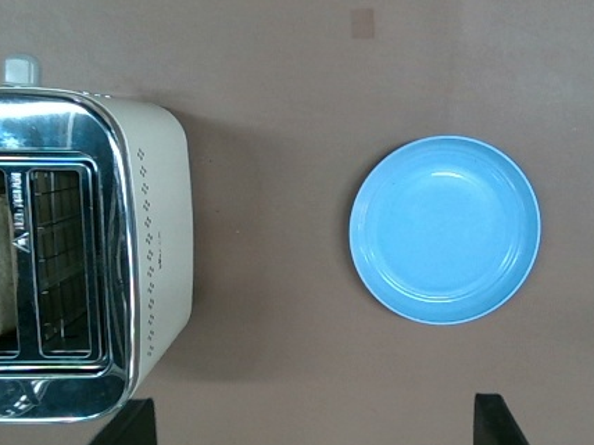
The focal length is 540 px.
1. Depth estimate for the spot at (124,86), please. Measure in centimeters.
The z-distance from the camera to the spot at (124,86) is 55.9 centimeters.
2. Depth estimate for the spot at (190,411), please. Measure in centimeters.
The z-distance from the camera to the spot at (190,411) is 61.7 centimeters.
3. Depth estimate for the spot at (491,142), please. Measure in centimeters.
The z-distance from the camera to the spot at (491,142) is 54.4 centimeters.
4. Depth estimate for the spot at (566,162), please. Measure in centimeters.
The z-distance from the camera to the spot at (566,162) is 54.3 centimeters.
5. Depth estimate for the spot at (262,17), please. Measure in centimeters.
The z-distance from the camera to the spot at (262,17) is 53.8 centimeters.
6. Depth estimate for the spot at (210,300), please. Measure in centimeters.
The z-distance from the camera to the spot at (210,300) is 59.3 centimeters.
